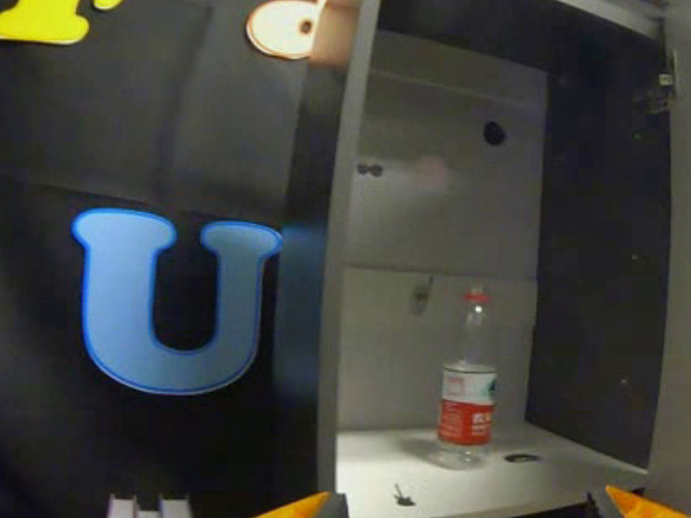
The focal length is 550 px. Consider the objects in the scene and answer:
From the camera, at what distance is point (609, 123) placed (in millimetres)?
626

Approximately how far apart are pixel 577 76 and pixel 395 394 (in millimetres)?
590

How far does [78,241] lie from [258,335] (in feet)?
1.098

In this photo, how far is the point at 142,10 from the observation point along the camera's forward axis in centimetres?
82.2

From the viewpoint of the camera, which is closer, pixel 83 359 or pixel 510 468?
pixel 510 468

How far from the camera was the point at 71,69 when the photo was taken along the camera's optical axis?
0.773 m

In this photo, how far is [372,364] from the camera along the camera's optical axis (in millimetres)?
707

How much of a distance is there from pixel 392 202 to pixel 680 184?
36.9 cm

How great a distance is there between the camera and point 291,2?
92.6 centimetres

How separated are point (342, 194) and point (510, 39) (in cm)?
43.7

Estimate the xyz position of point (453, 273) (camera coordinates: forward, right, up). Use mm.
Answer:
(733, 148, -23)

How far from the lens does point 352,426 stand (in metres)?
0.704

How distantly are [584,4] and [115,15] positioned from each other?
767 mm

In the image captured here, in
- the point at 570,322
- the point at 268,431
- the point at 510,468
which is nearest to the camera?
the point at 510,468

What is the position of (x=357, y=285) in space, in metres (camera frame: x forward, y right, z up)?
(0.699, 0.015, -0.039)

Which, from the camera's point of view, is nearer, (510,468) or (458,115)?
(510,468)

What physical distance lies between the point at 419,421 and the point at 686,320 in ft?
1.321

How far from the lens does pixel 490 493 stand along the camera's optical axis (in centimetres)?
48.3

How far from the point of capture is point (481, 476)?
0.532 meters

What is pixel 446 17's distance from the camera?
1.977 feet

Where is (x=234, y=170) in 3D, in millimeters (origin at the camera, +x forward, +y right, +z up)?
(861, -186, 160)

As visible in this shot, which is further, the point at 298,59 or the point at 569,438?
the point at 298,59

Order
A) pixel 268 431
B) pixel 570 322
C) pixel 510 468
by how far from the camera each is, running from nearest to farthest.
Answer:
pixel 510 468, pixel 570 322, pixel 268 431
